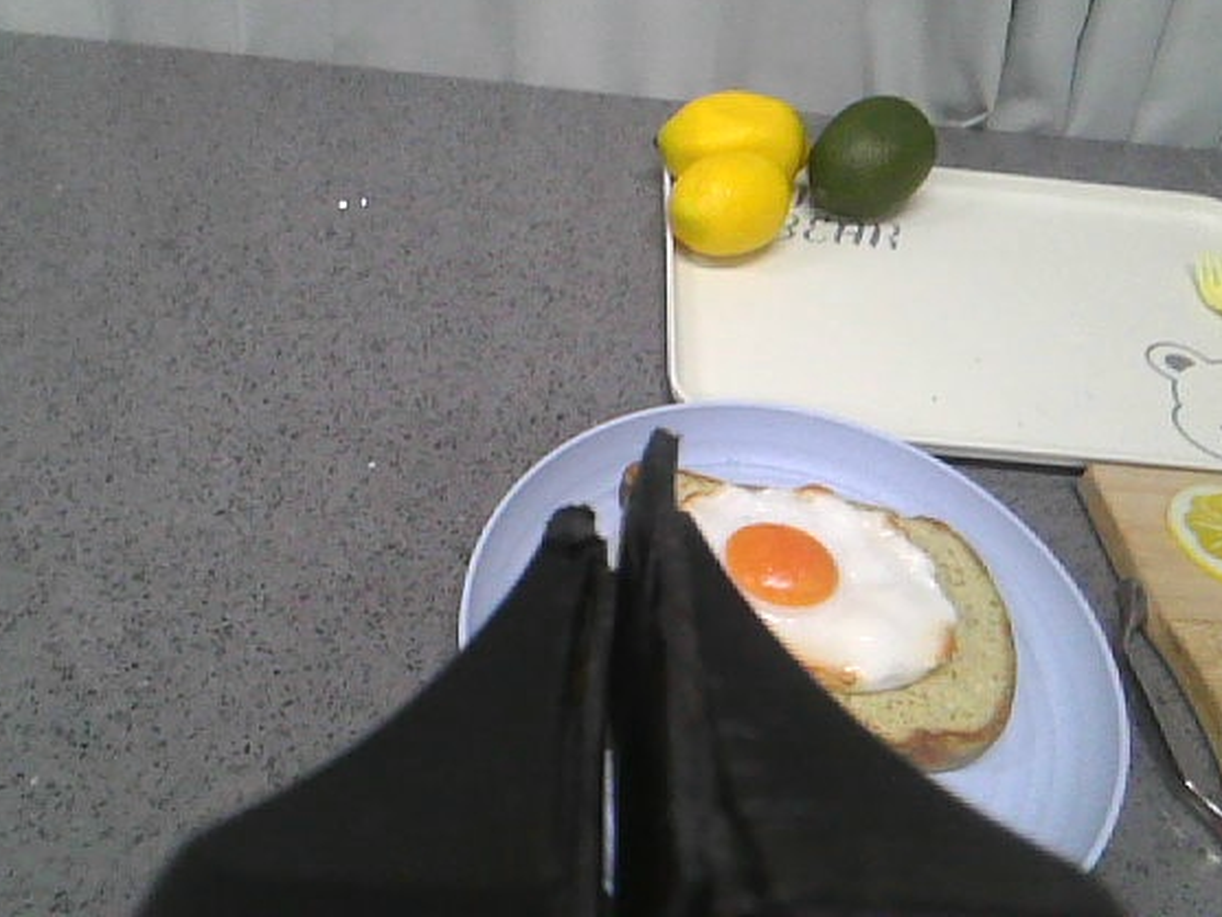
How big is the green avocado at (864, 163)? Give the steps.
Physical size ≈ 8.0 cm
Opposite edges: (819, 209), (919, 109)
Size in the image = sqrt((919 - 819)^2 + (209 - 109)^2) = 141 px
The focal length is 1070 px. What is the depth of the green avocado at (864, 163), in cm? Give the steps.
Distance = focal length * physical size / size in the image = 1070 * 8.0 / 141 = 60.7 cm
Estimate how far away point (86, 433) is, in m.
0.445
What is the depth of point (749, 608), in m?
0.097
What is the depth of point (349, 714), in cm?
36.0
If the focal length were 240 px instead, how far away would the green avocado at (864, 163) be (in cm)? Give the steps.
Distance = focal length * physical size / size in the image = 240 * 8.0 / 141 = 13.6 cm
